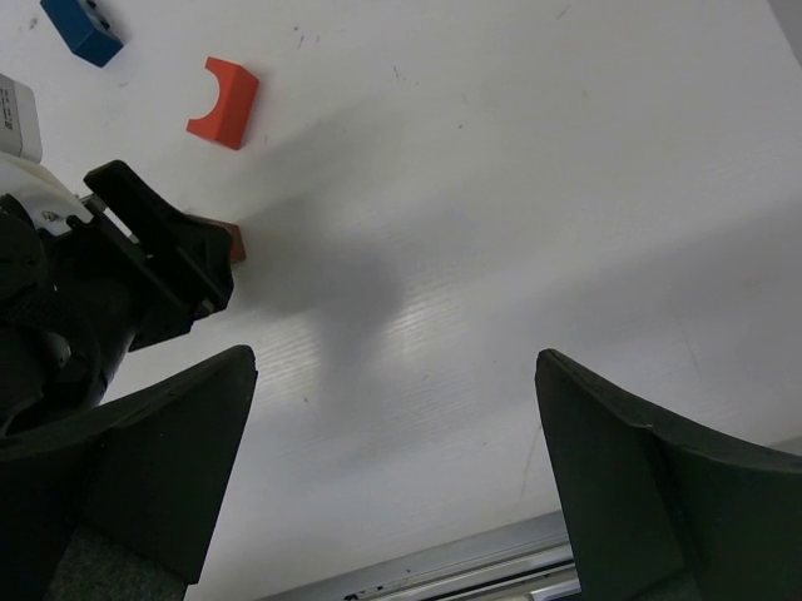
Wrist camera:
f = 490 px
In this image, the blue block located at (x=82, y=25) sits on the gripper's left.
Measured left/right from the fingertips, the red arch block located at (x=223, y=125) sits 14.0 centimeters to the left.
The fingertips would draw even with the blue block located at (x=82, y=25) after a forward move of 34.6 centimeters.
